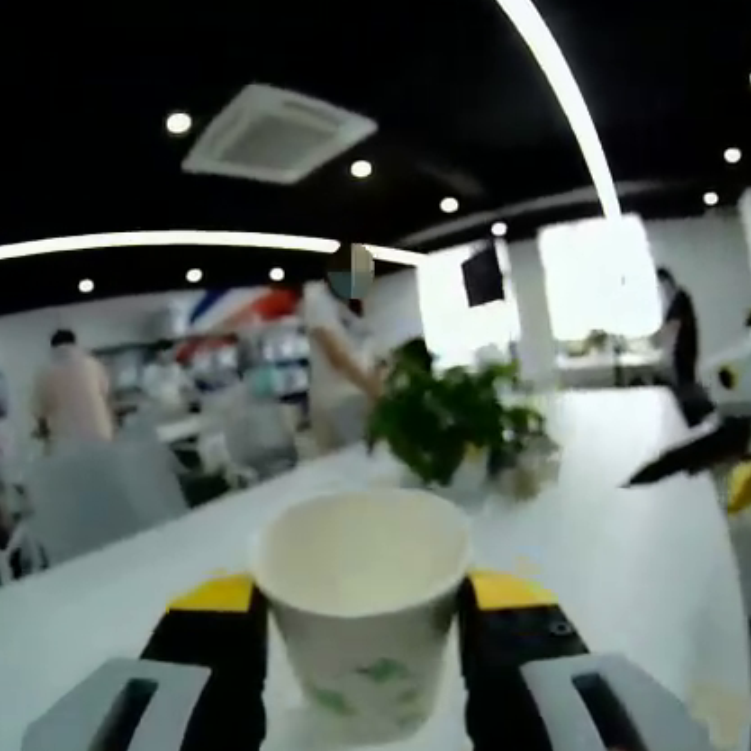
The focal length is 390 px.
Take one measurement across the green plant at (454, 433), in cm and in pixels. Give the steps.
True size ~ 24.4 cm
Endpoints: (442, 484), (471, 370)
Size in the image = sqrt((471 - 442)**2 + (484 - 370)**2) = 118 px
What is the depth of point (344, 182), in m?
3.38
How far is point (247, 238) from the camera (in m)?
3.72
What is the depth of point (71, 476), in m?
0.79
